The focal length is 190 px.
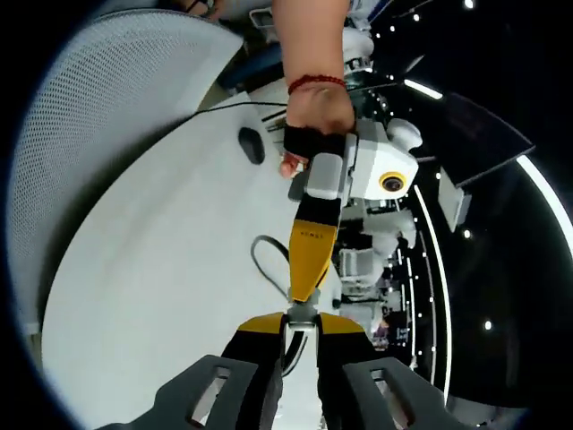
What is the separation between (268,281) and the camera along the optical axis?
17.38 inches

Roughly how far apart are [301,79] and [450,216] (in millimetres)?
3234

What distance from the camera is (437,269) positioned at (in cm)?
358.0

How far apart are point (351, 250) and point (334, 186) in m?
3.007

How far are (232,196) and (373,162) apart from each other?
0.289 metres

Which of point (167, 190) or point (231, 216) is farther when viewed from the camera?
point (231, 216)

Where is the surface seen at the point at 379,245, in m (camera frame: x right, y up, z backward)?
(1.356, -0.370, -2.838)

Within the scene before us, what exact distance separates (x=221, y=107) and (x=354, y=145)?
345mm

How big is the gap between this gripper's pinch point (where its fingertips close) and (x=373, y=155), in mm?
137

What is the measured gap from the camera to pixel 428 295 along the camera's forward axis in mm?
3833

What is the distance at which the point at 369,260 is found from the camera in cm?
272.4

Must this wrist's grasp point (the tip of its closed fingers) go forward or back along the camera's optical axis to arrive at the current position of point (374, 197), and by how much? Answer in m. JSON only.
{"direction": "forward", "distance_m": 0.062}

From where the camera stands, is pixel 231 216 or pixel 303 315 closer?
pixel 303 315

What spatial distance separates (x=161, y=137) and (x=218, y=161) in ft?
0.407

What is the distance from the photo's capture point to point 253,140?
40.4 cm

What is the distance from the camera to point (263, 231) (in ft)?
1.482

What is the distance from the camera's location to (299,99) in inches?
6.50

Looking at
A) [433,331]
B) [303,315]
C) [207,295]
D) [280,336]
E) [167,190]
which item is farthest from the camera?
[433,331]

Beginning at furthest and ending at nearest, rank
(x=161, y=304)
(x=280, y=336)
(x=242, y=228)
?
(x=242, y=228)
(x=161, y=304)
(x=280, y=336)

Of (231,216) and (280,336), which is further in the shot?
(231,216)

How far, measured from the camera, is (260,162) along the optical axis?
44.3cm

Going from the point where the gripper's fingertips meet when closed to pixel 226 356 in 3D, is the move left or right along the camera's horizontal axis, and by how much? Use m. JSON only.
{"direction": "left", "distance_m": 0.032}

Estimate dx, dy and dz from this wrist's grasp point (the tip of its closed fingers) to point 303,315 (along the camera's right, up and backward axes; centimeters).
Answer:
(0.1, 0.6, 2.2)

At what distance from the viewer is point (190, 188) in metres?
0.270

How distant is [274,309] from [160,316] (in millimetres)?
307

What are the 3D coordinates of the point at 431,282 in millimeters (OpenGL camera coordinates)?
(3511, -1540, -3804)

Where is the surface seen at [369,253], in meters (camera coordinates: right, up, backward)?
(1.161, -0.485, -2.785)
